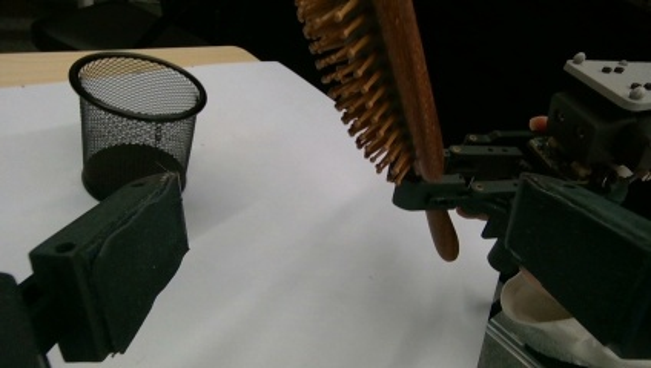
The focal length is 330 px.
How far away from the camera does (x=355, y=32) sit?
13.1 centimetres

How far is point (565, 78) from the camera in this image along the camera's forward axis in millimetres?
771

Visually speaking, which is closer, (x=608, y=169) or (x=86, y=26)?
(x=608, y=169)

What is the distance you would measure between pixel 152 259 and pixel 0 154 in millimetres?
299

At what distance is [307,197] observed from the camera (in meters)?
0.380

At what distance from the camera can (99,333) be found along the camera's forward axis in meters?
0.061

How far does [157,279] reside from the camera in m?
0.078

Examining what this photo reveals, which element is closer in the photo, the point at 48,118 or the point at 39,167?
the point at 39,167

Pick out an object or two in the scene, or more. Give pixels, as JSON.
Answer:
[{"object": "black mesh cup", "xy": [137, 121]}]

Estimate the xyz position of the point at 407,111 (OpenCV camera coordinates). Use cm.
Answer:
(3.5, -3.1, 14.1)

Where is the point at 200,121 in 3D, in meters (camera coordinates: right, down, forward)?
(-0.152, -0.075, 0.404)

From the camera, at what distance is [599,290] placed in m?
0.067

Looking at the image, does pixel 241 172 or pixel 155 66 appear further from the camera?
pixel 241 172

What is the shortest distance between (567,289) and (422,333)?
0.849 ft

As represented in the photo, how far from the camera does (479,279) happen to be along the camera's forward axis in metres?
0.395

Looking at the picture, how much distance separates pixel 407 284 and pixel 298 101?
0.339 m

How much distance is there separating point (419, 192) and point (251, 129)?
0.291 metres

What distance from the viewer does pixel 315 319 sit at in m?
0.272
